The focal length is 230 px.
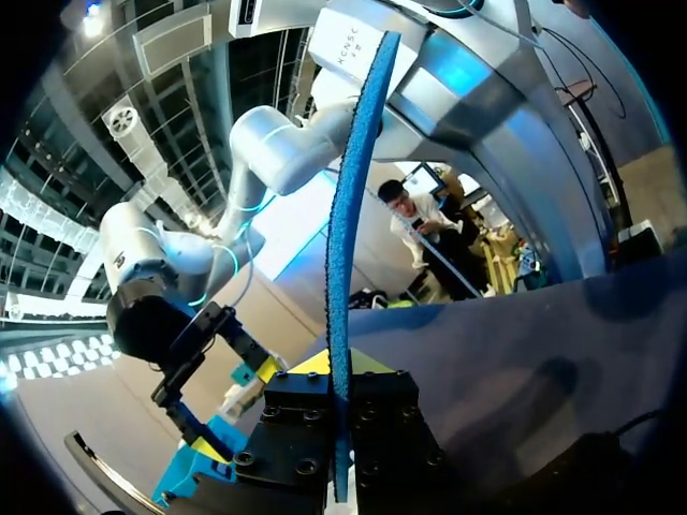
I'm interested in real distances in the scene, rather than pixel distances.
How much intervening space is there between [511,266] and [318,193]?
1657mm

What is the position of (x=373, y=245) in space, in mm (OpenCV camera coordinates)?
(306, -172, 2219)

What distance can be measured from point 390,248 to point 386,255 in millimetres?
82

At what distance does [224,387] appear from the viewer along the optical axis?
2.107 metres

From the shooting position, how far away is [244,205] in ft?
1.466

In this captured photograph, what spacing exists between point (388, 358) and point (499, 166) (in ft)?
1.657

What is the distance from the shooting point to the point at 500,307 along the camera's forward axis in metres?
0.286

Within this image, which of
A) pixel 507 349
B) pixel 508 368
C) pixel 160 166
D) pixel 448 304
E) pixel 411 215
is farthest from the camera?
pixel 160 166

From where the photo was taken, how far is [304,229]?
6.245ft

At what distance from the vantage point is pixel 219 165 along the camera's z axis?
204.58 inches

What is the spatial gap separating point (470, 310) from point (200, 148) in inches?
245.32

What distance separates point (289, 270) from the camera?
2236 mm

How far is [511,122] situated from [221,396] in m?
3.144

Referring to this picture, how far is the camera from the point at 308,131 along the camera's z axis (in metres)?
0.373

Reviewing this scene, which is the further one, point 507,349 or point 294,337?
point 294,337

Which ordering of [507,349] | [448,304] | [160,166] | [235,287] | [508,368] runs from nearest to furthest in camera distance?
[508,368] → [507,349] → [448,304] → [235,287] → [160,166]

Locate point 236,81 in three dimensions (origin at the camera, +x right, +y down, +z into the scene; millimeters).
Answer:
(-2305, -3983, 3372)

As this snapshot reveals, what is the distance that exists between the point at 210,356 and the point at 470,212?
10.947 ft

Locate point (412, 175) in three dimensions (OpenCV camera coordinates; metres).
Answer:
(0.767, -0.945, 2.252)

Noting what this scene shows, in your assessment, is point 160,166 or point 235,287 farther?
point 160,166

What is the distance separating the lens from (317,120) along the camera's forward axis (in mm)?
389

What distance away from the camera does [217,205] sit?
590.6 cm
